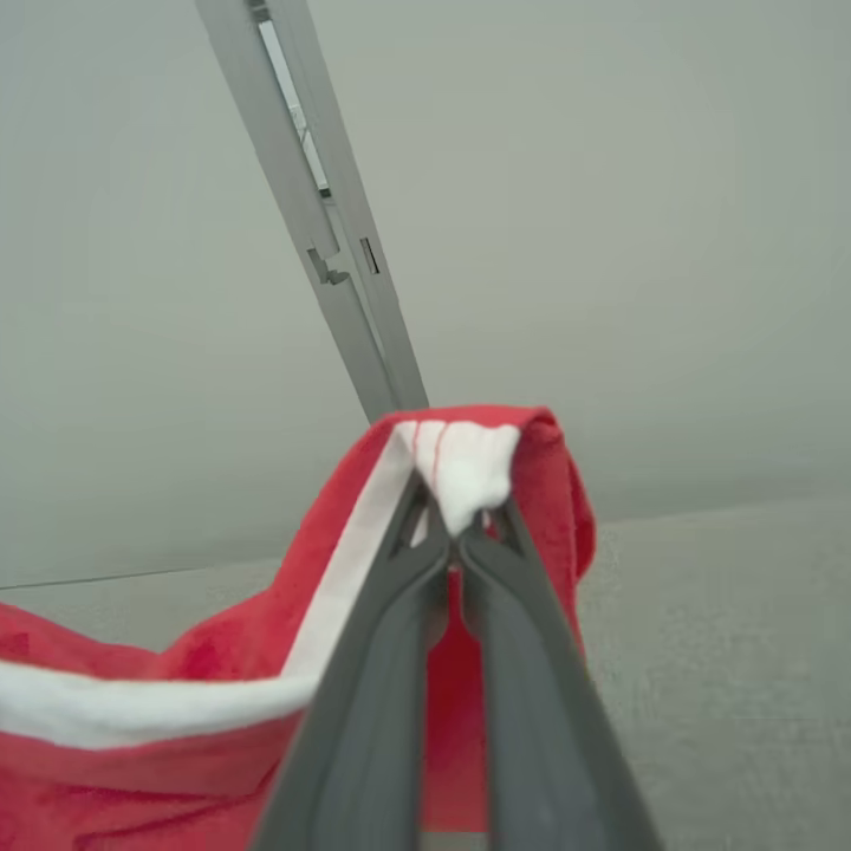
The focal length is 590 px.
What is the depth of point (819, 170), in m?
0.462
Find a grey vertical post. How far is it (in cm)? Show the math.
Pixel: (314, 213)
Opposite edges: (281, 213), (361, 185)
Size in pixels = sqrt((361 - 281)^2 + (213 - 185)^2) = 85 px
True size: about 8.0 cm
Distance = focal length * true size / size in pixels = 590 * 8.0 / 85 = 55.5 cm
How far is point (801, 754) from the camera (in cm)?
25.2
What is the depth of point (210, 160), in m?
0.517
